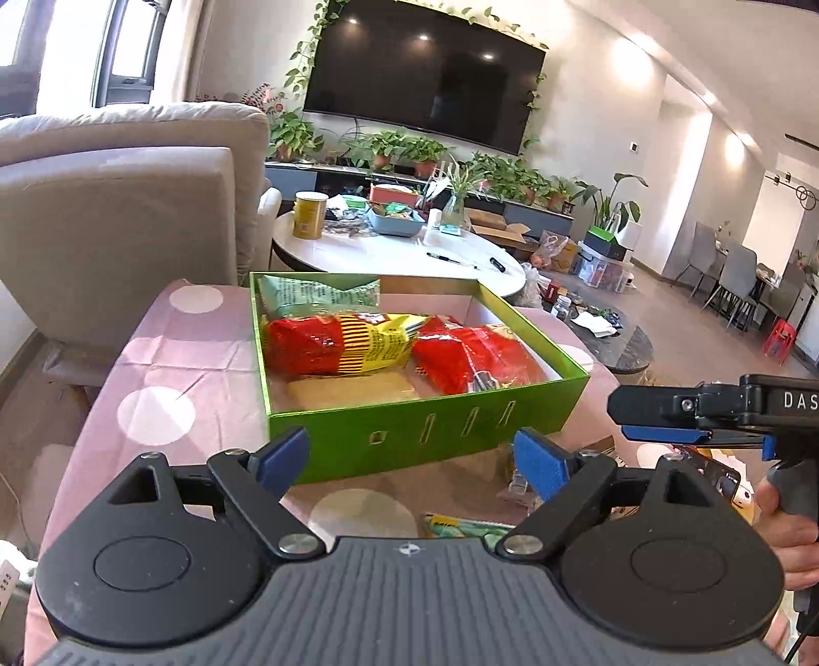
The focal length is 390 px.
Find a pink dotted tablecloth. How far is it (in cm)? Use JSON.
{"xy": [153, 369], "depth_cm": 30.1}
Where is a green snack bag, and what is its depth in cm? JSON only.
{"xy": [318, 295], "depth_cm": 36.2}
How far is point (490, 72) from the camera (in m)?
2.20
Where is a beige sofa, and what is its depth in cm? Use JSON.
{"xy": [117, 205], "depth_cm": 39.5}
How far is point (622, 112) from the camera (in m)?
2.59
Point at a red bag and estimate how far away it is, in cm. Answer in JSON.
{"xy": [476, 359], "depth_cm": 32.6}
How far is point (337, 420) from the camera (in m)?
0.23
